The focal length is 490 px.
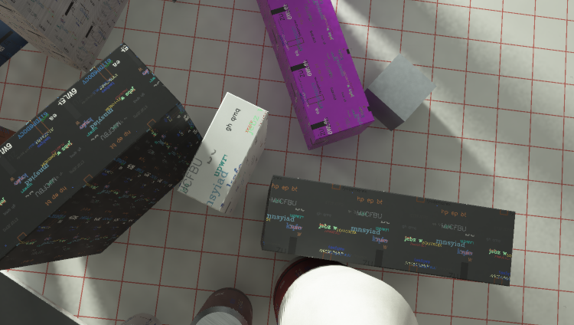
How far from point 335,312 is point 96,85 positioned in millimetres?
212

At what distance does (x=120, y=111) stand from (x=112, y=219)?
0.519ft

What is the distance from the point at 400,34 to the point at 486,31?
10.5 cm

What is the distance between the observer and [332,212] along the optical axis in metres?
0.384

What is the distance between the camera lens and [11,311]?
508 millimetres

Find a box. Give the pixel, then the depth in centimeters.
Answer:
(78, 169), 31.6 centimeters

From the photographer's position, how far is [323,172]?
55.5cm

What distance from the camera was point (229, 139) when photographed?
14.94 inches

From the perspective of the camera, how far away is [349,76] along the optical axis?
0.499 m

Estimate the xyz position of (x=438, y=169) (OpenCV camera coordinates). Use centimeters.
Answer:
(17.5, 0.7, 56.4)

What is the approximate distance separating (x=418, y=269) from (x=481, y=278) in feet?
0.165

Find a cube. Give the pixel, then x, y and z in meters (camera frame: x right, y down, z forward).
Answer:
[397, 92], at (0.117, -0.074, 0.518)

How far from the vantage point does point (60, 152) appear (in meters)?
0.317

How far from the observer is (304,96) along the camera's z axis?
1.619 ft

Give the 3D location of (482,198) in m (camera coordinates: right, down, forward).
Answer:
(0.225, 0.042, 0.563)

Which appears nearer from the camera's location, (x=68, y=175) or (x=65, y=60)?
(x=68, y=175)

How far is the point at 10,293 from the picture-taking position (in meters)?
0.510

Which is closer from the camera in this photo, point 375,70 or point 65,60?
point 65,60
